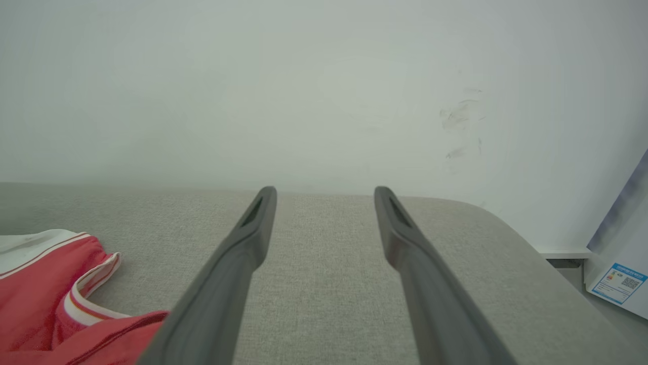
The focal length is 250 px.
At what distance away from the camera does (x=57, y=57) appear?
1.622 ft

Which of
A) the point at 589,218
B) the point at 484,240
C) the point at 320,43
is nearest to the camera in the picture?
the point at 484,240

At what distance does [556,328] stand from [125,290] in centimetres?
41.1

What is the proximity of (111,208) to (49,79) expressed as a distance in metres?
0.44

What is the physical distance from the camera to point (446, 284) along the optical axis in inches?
2.52

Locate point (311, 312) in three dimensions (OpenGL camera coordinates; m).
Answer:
(-0.011, -0.119, -0.221)

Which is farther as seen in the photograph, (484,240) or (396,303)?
(484,240)

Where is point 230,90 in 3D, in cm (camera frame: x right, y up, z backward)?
(-20.1, 19.3, -53.1)

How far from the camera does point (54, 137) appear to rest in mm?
572

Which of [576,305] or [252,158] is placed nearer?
[576,305]

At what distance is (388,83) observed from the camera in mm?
528

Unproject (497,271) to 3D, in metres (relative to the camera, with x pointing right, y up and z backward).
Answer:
(0.207, -0.109, -0.287)

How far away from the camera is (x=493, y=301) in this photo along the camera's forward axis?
0.25m

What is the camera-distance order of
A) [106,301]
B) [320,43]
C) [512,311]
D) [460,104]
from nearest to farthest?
[106,301] → [512,311] → [320,43] → [460,104]

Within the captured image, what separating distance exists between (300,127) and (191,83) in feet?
0.82

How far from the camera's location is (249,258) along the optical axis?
80mm

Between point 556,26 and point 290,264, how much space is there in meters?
0.70

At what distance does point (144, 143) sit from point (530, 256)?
0.77 metres

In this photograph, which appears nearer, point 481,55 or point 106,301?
point 106,301

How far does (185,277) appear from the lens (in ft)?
0.80

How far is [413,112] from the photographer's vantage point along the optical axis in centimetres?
55.5

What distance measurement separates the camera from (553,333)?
0.711 feet

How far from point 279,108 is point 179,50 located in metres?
0.23
